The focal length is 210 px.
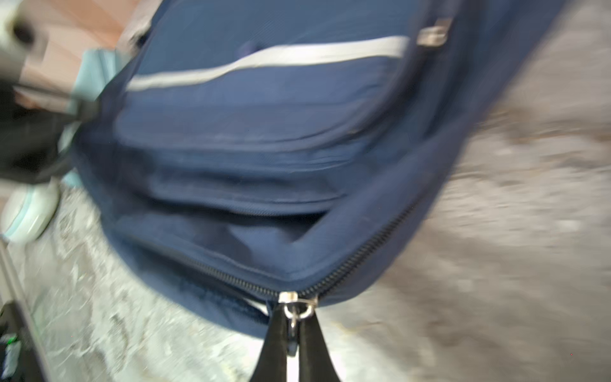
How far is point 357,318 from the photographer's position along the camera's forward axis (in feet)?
0.462

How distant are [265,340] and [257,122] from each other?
0.093 meters

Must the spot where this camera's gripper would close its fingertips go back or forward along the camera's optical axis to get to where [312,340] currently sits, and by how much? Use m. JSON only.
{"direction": "back", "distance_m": 0.026}

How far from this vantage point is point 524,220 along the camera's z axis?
12.0cm

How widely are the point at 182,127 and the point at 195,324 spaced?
6.34 inches

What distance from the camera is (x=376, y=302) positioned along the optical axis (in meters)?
0.139

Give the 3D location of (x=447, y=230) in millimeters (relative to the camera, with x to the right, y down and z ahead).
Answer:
(98, 26, 133)

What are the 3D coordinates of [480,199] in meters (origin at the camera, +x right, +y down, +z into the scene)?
(0.116, 0.007, 0.131)

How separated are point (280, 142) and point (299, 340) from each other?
0.078 meters

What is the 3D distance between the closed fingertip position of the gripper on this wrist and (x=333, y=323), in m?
0.071

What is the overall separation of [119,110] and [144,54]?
6.2 centimetres

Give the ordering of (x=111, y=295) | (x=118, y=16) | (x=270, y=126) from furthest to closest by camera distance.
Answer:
1. (x=118, y=16)
2. (x=111, y=295)
3. (x=270, y=126)

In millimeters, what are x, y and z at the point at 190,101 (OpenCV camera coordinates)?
(-71, -57, 152)

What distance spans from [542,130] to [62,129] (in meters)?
0.329

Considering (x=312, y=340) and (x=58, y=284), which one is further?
(x=58, y=284)

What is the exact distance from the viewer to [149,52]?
0.682 ft

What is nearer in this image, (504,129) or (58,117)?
(504,129)

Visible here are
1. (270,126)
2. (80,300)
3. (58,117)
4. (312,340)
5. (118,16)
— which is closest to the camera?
(312,340)

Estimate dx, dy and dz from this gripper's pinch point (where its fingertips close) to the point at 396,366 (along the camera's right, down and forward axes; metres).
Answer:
(0.064, 0.049, 0.032)

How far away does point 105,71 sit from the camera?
36.0cm

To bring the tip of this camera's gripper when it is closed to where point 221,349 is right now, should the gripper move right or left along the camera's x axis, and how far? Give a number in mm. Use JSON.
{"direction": "left", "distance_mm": 56}

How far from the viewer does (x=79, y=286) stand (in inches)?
11.23

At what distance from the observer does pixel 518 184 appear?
12.5 centimetres

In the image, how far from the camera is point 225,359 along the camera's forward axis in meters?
0.171

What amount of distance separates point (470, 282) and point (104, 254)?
382 millimetres

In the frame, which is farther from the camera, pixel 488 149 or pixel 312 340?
pixel 488 149

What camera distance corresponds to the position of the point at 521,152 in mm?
128
